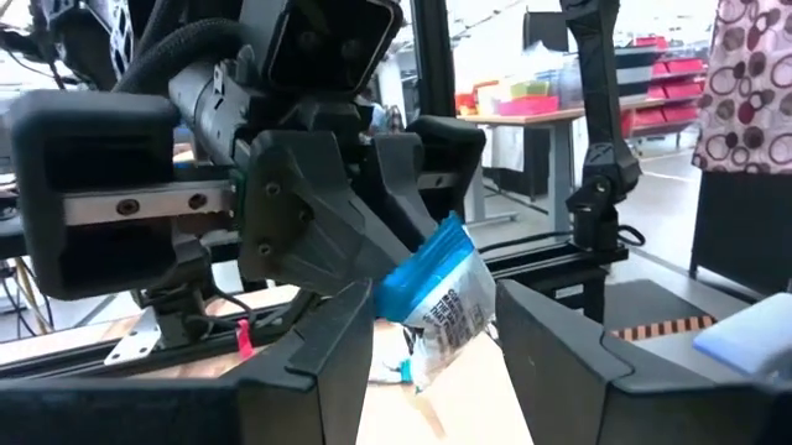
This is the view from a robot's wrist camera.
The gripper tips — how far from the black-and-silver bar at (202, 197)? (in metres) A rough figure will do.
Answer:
0.09 metres.
